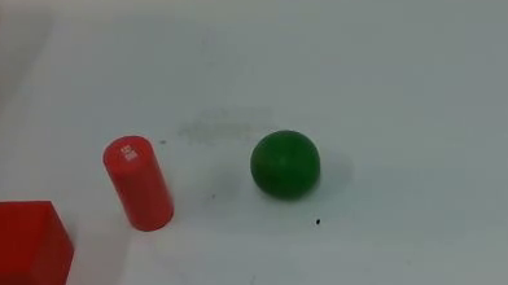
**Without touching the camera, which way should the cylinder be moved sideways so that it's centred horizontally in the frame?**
right

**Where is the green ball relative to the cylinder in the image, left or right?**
right

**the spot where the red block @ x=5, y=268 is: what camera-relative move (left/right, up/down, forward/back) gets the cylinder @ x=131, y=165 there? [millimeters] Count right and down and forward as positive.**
[-58, +56, -30]

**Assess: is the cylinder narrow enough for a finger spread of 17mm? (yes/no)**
No

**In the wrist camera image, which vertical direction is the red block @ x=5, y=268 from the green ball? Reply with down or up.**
down

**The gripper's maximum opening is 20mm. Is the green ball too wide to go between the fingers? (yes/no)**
Yes

